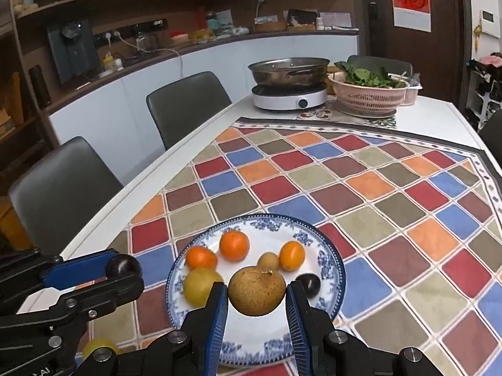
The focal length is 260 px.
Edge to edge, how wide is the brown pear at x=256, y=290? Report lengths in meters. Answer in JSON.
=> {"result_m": 0.027}
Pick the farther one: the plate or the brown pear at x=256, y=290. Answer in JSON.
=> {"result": "plate"}
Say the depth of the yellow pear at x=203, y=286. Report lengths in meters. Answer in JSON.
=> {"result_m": 0.261}
